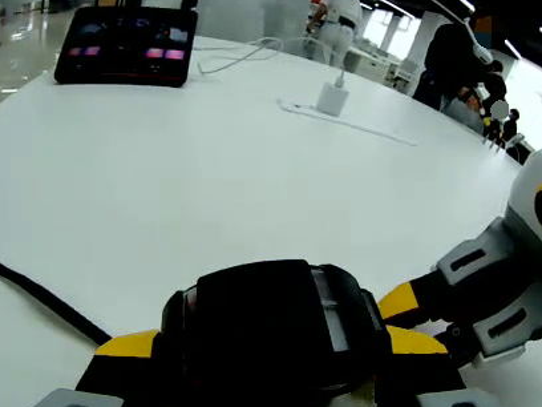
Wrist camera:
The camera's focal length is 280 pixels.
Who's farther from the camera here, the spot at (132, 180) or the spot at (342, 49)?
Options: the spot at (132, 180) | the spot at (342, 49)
the spot at (342, 49)

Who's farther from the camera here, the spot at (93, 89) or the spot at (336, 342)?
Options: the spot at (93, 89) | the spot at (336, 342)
the spot at (93, 89)

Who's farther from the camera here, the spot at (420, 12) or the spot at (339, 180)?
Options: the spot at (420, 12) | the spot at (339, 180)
the spot at (420, 12)

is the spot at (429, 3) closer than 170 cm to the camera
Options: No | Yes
No

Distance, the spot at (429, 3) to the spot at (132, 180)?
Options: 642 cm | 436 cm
642 cm

